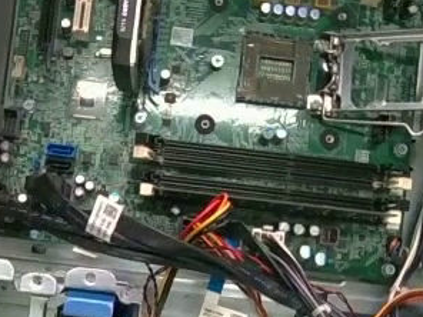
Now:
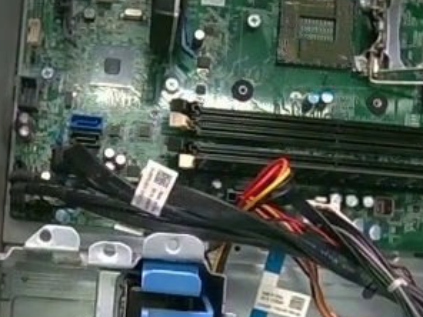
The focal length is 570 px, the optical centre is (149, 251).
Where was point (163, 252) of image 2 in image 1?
[82, 283]
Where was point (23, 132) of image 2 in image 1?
[4, 158]
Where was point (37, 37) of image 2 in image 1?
[21, 72]
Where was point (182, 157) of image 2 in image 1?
[142, 186]
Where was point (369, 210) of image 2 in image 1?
[316, 238]
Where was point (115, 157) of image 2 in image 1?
[84, 183]
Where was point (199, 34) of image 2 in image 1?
[165, 74]
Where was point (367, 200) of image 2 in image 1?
[314, 229]
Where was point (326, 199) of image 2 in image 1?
[274, 227]
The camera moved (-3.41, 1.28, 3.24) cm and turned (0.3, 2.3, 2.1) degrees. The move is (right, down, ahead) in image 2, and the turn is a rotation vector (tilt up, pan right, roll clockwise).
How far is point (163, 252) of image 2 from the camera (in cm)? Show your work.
Same point in image 1: (82, 283)
Lens distortion: small
Corrected for the turn = (82, 283) rotated by (-0.3, -2.3, -2.1) degrees = (60, 289)
Parallax in x = 60 − 163 = -103 px
Pixels from centre = 60 − 149 = -89 px
Depth = (focal length × move right − pixels from centre × move ahead) ÷ parallax = (570 × (-3.41) − (-89) × 3.24) ÷ (-103) = (-1943.7 − (-288.36)) ÷ (-103) = -1655.34 ÷ (-103) = 16.1 cm
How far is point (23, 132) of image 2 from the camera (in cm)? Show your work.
Same point in image 1: (4, 158)
Lens distortion: small
Corrected for the turn = (4, 158) rotated by (-0.3, -2.3, -2.1) degrees = (-24, 166)
Parallax in x = -24 − 23 = -47 px
Pixels from centre = -24 − 149 = -173 px
Depth = (focal length × move right − pixels from centre × move ahead) ÷ parallax = (570 × (-3.41) − (-173) × 3.24) ÷ (-47) = (-1943.7 − (-560.52)) ÷ (-47) = -1383.18 ÷ (-47) = 29.4 cm
